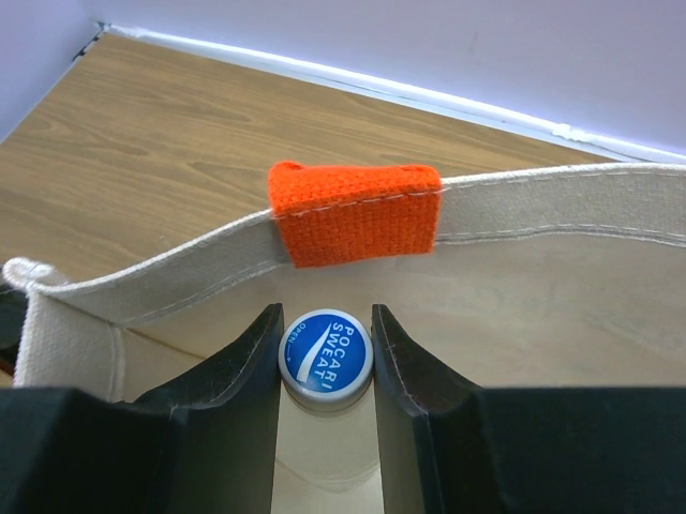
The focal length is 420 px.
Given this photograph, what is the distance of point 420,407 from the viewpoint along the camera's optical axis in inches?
2.45

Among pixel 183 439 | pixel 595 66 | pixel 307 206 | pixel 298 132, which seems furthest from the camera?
pixel 298 132

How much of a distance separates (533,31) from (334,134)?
201mm

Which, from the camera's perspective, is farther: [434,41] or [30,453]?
[434,41]

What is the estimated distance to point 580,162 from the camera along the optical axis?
396mm

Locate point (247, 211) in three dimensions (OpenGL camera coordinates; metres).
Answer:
(-0.095, 0.046, -0.403)

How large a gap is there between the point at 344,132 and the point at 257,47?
0.174m

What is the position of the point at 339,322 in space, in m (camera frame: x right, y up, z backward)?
(-0.002, -0.019, -0.128)

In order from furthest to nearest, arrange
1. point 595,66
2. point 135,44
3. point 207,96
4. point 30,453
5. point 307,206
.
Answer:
point 135,44, point 207,96, point 595,66, point 307,206, point 30,453

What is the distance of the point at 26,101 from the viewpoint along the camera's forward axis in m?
0.520

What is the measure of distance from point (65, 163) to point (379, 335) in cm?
47.7

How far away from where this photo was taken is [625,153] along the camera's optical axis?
1.302 ft

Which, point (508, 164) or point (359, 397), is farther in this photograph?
point (508, 164)

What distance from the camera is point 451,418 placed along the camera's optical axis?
1.65 inches

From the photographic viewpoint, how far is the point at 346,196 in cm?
9.4

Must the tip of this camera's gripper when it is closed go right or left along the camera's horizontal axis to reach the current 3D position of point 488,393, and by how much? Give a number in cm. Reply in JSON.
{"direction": "right", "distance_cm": 1.8}

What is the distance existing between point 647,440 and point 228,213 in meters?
0.401

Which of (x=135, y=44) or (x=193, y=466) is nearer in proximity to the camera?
(x=193, y=466)

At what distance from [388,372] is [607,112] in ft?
1.370

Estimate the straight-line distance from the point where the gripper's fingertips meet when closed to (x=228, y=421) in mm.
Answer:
75

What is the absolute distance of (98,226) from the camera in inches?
16.18

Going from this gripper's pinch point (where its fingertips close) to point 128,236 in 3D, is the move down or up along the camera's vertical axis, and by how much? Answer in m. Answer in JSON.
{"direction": "up", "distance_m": 0.042}

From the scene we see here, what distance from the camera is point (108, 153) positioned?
1.482 feet

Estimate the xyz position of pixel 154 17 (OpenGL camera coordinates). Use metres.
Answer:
(-0.243, 0.307, -0.528)

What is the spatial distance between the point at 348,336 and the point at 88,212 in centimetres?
39.8

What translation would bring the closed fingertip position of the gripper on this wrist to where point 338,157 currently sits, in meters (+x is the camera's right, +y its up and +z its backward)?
(-0.002, 0.121, -0.273)

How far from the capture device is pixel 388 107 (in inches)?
17.52
